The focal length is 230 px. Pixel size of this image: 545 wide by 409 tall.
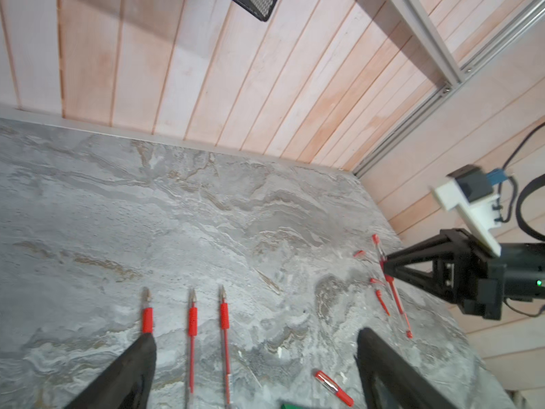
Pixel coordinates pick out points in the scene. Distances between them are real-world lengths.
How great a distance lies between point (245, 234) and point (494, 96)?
751 mm

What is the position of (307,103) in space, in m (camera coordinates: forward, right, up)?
(0.558, 0.080, 0.226)

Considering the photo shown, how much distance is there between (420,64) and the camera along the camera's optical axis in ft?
2.068

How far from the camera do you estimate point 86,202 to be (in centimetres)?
27.7

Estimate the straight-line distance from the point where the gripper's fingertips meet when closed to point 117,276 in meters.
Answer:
0.235

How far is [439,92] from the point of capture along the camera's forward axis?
720mm

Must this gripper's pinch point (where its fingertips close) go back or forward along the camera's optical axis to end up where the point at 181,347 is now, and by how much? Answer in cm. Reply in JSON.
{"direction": "forward", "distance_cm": 15.5}

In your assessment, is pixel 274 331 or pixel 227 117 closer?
pixel 274 331

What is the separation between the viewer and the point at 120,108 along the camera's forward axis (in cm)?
37.6

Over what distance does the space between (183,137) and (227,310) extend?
341 mm

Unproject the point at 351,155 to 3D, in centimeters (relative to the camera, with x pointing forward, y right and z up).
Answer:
(82.5, 27.1, 15.8)

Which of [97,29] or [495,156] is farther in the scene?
[495,156]

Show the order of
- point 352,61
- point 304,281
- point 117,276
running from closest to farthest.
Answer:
point 117,276
point 304,281
point 352,61

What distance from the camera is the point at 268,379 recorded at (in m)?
0.284

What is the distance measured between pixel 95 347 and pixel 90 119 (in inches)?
13.20

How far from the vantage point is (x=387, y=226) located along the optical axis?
76.5 cm

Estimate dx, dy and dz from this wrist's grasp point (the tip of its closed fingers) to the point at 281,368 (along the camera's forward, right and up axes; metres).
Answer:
(0.207, 0.018, -0.151)

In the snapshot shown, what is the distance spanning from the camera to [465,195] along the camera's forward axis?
9.79 inches

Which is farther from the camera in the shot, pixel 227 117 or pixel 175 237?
pixel 227 117

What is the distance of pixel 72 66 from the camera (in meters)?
0.308

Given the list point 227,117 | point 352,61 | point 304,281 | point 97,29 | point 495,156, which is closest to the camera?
point 97,29

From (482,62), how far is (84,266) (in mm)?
971

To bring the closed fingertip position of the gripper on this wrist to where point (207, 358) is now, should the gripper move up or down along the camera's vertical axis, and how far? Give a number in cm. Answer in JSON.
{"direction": "down", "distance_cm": 11.5}

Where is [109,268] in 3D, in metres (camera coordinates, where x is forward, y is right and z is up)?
(0.251, -0.189, -0.069)

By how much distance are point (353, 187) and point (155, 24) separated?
26.08 inches

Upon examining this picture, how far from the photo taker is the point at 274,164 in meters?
0.587

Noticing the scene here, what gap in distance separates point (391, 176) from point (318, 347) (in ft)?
2.157
